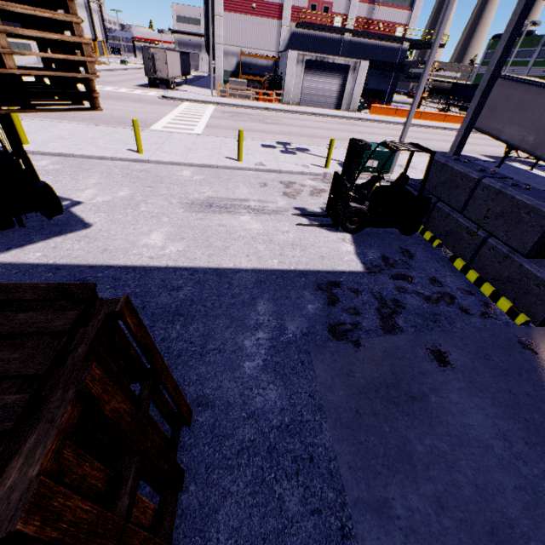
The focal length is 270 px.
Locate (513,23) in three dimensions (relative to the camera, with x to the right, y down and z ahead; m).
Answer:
(5.93, -6.14, 6.72)

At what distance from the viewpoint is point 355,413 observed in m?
3.40

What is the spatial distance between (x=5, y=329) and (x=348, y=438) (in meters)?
3.35

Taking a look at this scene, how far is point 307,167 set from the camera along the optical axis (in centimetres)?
1170

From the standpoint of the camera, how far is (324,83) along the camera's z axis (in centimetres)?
3089

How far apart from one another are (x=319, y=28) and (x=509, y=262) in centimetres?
3791

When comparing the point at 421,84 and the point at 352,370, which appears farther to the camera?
the point at 421,84

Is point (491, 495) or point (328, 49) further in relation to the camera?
point (328, 49)

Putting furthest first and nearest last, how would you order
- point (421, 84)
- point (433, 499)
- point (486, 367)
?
point (421, 84) → point (486, 367) → point (433, 499)

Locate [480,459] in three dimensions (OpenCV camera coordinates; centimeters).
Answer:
(226, 203, 296)

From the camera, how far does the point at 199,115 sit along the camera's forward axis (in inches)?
827

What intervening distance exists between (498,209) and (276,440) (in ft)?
21.4

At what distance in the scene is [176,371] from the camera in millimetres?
3658

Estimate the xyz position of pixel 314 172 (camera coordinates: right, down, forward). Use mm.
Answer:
(1732, -4111, 11195)

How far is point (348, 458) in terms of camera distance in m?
3.02

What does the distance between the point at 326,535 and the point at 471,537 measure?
132cm

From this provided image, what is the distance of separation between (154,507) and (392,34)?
4883cm

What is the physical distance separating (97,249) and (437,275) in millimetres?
7435

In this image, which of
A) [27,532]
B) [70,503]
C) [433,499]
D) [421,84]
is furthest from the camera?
[421,84]

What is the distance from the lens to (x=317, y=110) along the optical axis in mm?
30391

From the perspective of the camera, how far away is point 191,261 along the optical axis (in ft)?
18.6

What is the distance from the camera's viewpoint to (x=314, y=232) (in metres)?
7.26

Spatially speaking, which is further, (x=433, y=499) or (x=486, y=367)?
(x=486, y=367)
